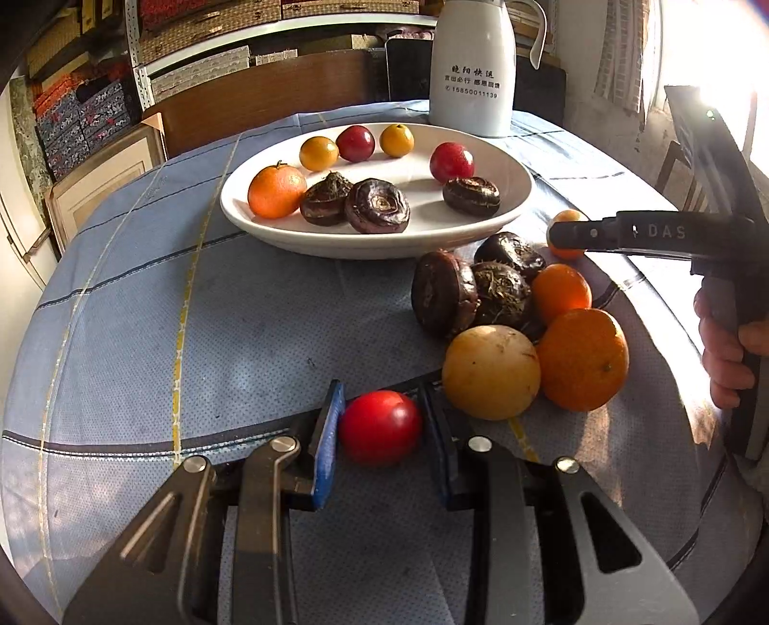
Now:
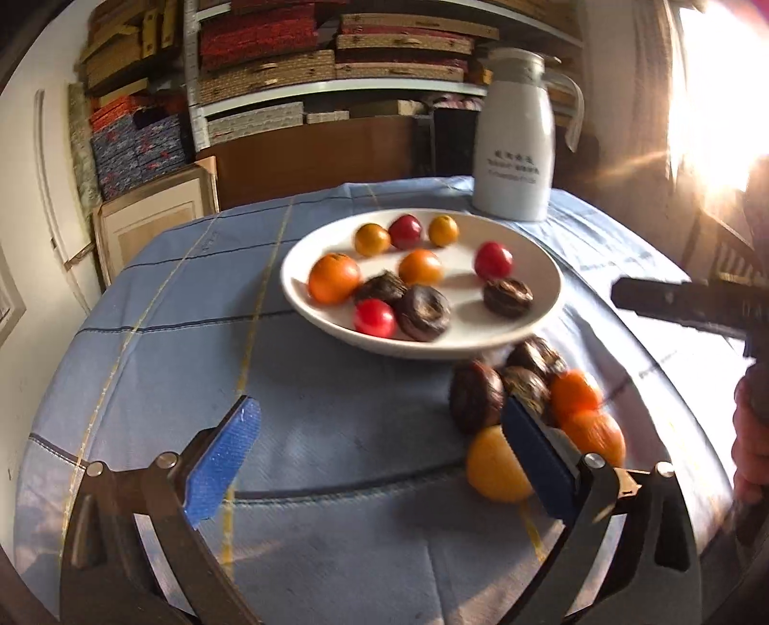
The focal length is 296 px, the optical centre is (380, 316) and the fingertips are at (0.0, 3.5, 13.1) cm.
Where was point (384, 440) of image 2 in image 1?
[341, 357]
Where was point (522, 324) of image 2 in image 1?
[490, 217]
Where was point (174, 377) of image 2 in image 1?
[119, 327]
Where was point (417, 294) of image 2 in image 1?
[367, 187]
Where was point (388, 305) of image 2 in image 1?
[336, 203]
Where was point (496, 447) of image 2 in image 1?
[474, 348]
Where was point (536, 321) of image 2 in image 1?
[506, 211]
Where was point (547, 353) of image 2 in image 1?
[522, 249]
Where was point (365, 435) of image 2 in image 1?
[319, 353]
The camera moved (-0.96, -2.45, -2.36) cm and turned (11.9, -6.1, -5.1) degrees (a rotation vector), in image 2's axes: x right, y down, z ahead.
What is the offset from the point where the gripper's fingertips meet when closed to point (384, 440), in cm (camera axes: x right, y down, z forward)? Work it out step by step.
Match in image 1: (341, 357)
Lens distortion: too large to triangulate
Estimated depth ≈ 16.1 cm
Right of the camera ≈ 0.3 cm
Down from the camera ≈ 7.2 cm
Offset = (right, down, depth) - fingertips = (0.3, 7.2, 16.1) - (0.0, 3.5, 13.1) = (0.3, 3.7, 3.0) cm
If I closed now, would that point be between the fingertips? no
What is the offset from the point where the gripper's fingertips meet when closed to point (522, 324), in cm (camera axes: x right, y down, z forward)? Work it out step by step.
Match in image 1: (490, 217)
Lens distortion: too large to triangulate
Estimated depth ≈ 21.2 cm
Right of the camera ≈ 11.1 cm
Down from the camera ≈ 0.6 cm
Offset = (right, down, depth) - fingertips = (11.1, 0.6, 21.2) - (0.0, 3.5, 13.1) = (11.1, -2.9, 8.1) cm
If I closed now, would that point be between the fingertips? no
